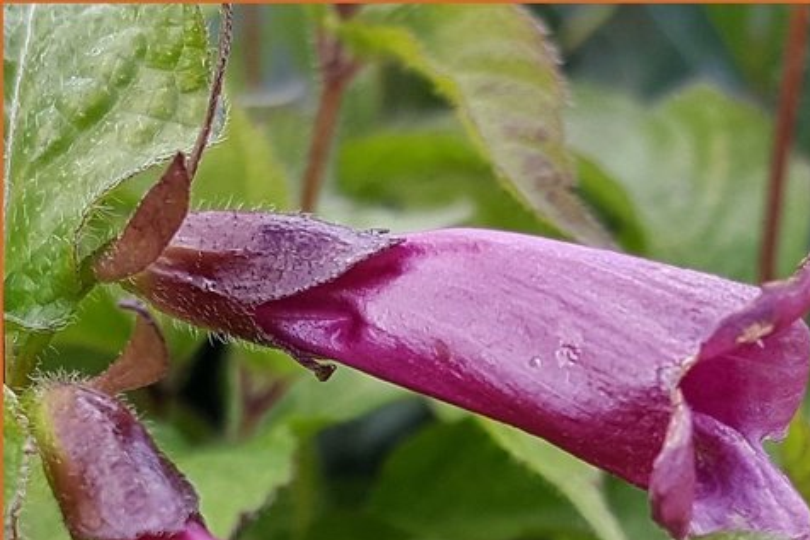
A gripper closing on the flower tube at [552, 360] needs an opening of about 1.1 cm.
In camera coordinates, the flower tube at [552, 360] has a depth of 12.8 cm.
